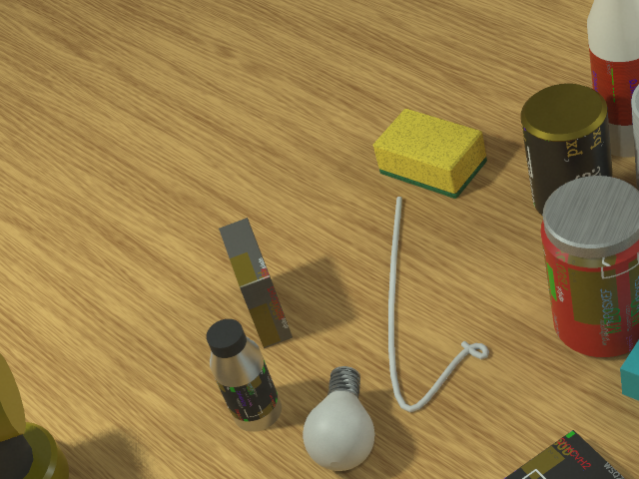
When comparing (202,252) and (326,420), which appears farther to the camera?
(202,252)

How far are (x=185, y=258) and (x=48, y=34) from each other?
0.468 m

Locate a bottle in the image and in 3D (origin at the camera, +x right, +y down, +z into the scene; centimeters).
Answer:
[243, 376], at (-6.1, 11.0, 102.8)

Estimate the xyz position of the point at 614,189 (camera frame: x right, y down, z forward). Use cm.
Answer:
(22.8, -3.9, 99.2)

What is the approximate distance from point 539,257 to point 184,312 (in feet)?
1.082

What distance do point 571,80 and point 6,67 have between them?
67.6 centimetres

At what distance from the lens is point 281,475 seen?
1.042 metres

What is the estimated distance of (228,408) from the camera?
1102 millimetres

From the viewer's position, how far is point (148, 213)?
4.264 feet

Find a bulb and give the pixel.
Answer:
(339, 424)

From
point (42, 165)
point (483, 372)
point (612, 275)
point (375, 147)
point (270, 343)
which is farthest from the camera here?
point (42, 165)

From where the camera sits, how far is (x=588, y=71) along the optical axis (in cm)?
130.1

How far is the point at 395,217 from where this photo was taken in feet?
3.972

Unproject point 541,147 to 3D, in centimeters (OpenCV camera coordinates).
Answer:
(19.1, -7.9, 110.1)

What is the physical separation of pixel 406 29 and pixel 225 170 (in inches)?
10.60

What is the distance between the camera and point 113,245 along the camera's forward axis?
4.190 ft

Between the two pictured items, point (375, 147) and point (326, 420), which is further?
point (375, 147)

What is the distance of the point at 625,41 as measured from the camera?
1108 millimetres

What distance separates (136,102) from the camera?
143.3cm
